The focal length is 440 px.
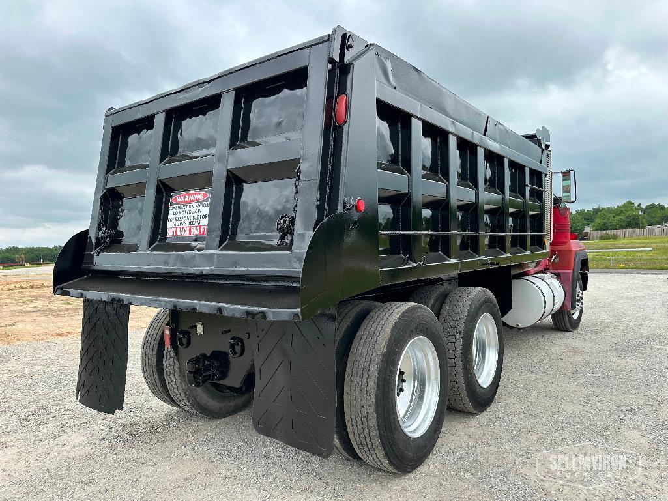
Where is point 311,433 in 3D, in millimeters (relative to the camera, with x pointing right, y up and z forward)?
(-130, -1075, 2568)

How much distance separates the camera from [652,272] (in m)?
19.4

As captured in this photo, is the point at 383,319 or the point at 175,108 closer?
the point at 383,319

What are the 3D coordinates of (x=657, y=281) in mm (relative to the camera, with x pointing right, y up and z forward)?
(11204, -1084, 15164)

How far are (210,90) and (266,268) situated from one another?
1.48 metres

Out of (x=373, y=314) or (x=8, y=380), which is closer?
(x=373, y=314)

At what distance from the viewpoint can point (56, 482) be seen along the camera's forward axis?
283cm

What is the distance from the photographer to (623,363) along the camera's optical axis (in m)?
5.45

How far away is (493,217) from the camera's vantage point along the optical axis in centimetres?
480

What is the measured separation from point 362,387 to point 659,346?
5.75m

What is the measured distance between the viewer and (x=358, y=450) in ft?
8.91

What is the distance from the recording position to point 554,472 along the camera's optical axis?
9.41 feet

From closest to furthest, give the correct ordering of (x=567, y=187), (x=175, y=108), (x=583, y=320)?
1. (x=175, y=108)
2. (x=567, y=187)
3. (x=583, y=320)

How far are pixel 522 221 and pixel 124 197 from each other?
4680 millimetres

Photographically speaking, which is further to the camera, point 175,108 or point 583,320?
point 583,320

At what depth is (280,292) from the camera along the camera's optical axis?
252cm

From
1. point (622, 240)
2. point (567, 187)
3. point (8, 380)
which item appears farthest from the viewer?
point (622, 240)

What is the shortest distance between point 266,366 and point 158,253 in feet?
4.13

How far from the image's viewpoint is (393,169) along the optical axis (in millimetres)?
3102

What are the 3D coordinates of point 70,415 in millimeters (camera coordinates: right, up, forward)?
(-2381, -1488, 3947)

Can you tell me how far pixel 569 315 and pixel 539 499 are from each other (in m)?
5.53

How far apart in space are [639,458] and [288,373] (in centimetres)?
254

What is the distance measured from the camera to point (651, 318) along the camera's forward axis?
8367mm
